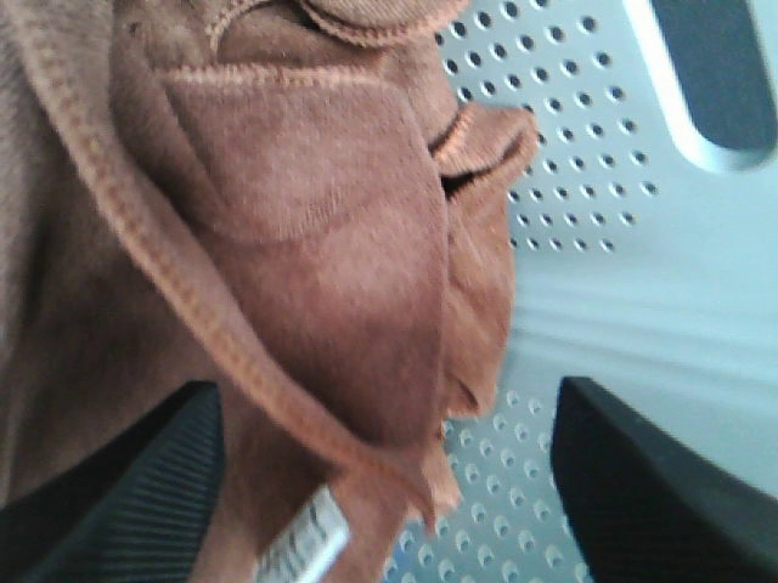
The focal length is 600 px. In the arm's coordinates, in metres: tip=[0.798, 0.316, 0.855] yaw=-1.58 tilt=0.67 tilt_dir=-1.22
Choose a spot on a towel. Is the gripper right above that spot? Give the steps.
Towel: at (303, 230)
Spot straight below the gripper: (314, 383)
Offset right in the picture: about 0.010 m
Offset up in the picture: about 0.035 m
Picture right, in the arm's axes = (cos(yaw), sin(yaw)) = (cos(-1.58), sin(-1.58)) = (-0.009, -1.000)
Picture up, in the arm's axes = (-sin(yaw), cos(yaw)) = (1.000, -0.009)
Move = offset right * picture right + offset up * picture up = 0.010 * (-0.009, -1.000) + 0.035 * (1.000, -0.009) = (0.035, -0.010) m
Target = tip + move = (0.798, 0.316) + (0.035, -0.010) = (0.833, 0.306) m
Distance to move = sqrt(0.035^2 + (-0.010)^2) = 0.036 m
Lined up (within 0.02 m)? 0.036 >= 0.02, so no
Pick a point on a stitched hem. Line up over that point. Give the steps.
Stitched hem: at (169, 278)
Spot straight below the gripper: (314, 383)
Offset right in the picture: about -0.033 m
Offset up in the picture: about 0.029 m
Picture right, in the arm's axes = (cos(yaw), sin(yaw)) = (cos(-1.58), sin(-1.58)) = (-0.009, -1.000)
Picture up, in the arm's axes = (-sin(yaw), cos(yaw)) = (1.000, -0.009)
Move = offset right * picture right + offset up * picture up = -0.033 * (-0.009, -1.000) + 0.029 * (1.000, -0.009) = (0.029, 0.033) m
Target = tip + move = (0.798, 0.316) + (0.029, 0.033) = (0.827, 0.349) m
Distance to move = sqrt(0.029^2 + 0.033^2) = 0.044 m
Lined up before the move (within 0.02 m)? 0.044 >= 0.02, so no
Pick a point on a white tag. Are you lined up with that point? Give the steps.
White tag: at (300, 542)
Spot straight below the gripper: (314, 383)
Offset right in the picture: about -0.004 m
Offset up in the picture: about -0.038 m
Picture right, in the arm's axes = (cos(yaw), sin(yaw)) = (cos(-1.58), sin(-1.58)) = (-0.009, -1.000)
Picture up, in the arm's axes = (-sin(yaw), cos(yaw)) = (1.000, -0.009)
Move = offset right * picture right + offset up * picture up = -0.004 * (-0.009, -1.000) + (-0.038) * (1.000, -0.009) = (-0.038, 0.004) m
Target = tip + move = (0.798, 0.316) + (-0.038, 0.004) = (0.760, 0.320) m
Distance to move = sqrt((-0.038)^2 + 0.004^2) = 0.038 m
Lined up (within 0.02 m)? 0.038 >= 0.02, so no
